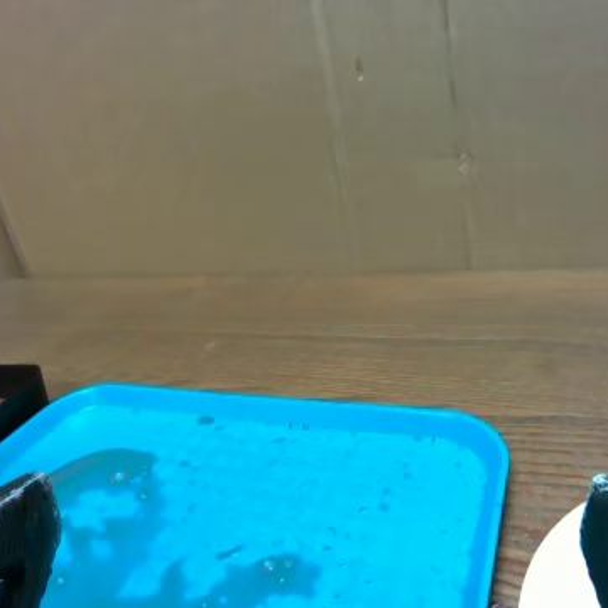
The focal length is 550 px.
Q: Determine if the wet tray at (245, 500) is positioned left of the end effector. Write 1 for yes and 0 for no.
A: 1
Q: What is the depth gap between the gripper fingertips and the wet tray at (245, 500), along the approach direction only? A rough figure will do. Say it as you would aloud.
A: twenty centimetres
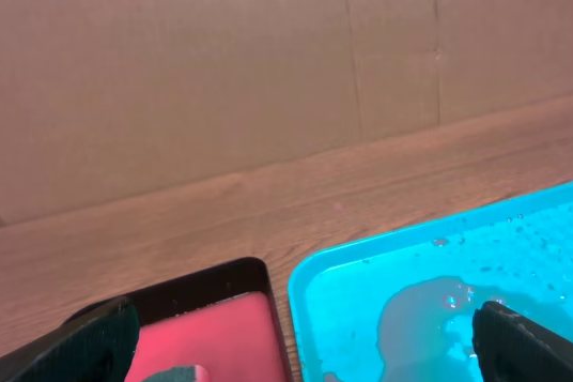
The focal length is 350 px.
Q: Determine if the wet tray at (542, 251) is positioned left of the end effector. Write 1 for yes and 0 for no.
A: 0
Q: What is the depth gap between the gripper fingertips and the wet tray at (542, 251), along the approach direction only? A rough figure will do. Say it as you would aloud.
A: nineteen centimetres
